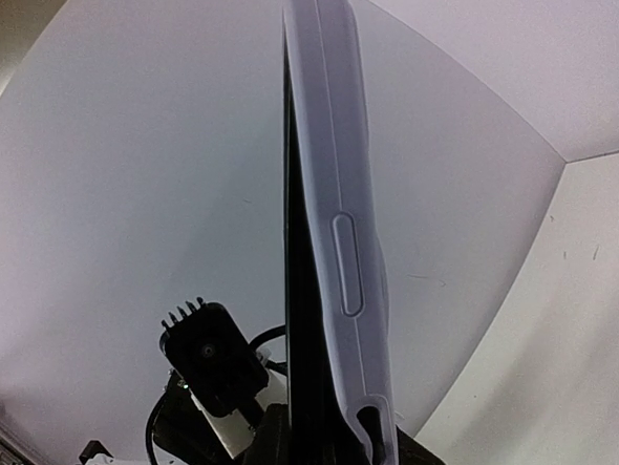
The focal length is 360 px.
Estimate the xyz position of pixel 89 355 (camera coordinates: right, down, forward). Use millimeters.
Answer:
(-358, 199, 491)

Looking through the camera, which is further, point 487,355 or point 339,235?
point 487,355

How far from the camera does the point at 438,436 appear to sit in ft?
1.580

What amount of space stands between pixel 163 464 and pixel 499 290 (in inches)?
21.94

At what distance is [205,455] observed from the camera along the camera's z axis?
0.695 ft

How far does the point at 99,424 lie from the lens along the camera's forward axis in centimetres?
48.9

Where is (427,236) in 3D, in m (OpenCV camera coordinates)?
(0.185, 0.006, 0.547)

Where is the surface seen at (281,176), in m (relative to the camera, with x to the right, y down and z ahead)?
(-0.041, -0.081, 0.523)

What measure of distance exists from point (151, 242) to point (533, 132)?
693 mm

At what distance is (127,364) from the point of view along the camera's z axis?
49.8cm

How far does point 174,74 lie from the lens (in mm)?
507

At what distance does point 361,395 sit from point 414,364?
535 mm

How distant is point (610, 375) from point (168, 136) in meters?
0.662

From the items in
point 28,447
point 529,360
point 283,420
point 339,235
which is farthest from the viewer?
point 28,447

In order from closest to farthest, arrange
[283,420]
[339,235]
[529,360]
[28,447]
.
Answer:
[339,235] → [283,420] → [529,360] → [28,447]

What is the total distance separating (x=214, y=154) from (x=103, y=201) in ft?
0.625

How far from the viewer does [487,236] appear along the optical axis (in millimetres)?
558

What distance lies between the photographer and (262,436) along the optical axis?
0.075 meters

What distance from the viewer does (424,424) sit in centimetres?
52.9

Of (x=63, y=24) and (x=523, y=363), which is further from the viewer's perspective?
(x=63, y=24)

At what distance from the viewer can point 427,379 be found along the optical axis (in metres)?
0.544

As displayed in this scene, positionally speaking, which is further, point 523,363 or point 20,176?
point 20,176

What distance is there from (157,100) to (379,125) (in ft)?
1.146
